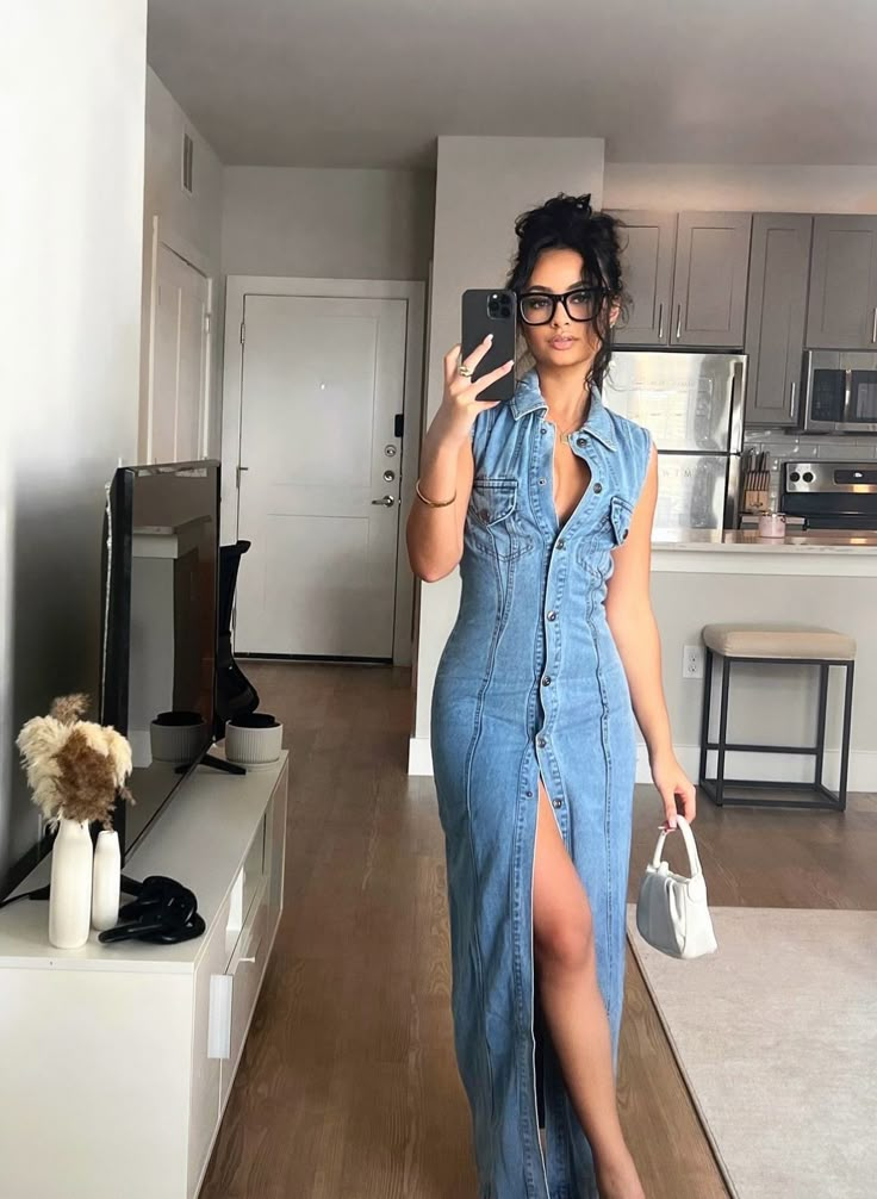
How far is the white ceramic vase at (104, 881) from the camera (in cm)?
159.7
